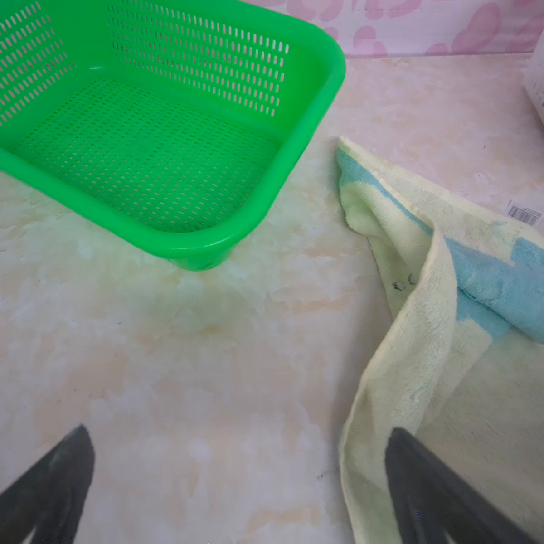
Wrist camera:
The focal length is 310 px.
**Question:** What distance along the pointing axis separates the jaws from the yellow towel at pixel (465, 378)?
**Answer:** approximately 4.6 inches

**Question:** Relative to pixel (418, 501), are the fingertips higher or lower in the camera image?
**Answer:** higher

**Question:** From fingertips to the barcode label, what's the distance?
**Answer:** approximately 14.9 inches

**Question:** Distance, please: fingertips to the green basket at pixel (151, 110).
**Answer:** approximately 15.1 inches

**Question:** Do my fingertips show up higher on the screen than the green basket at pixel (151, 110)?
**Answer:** no

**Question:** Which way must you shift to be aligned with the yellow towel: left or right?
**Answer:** right

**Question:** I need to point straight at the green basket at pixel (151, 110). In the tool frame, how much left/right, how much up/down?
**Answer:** left by 3.9 inches, up by 3.3 inches

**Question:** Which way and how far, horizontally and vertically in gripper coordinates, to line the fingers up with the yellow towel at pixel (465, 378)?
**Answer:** right by 7.2 inches, down by 3.6 inches

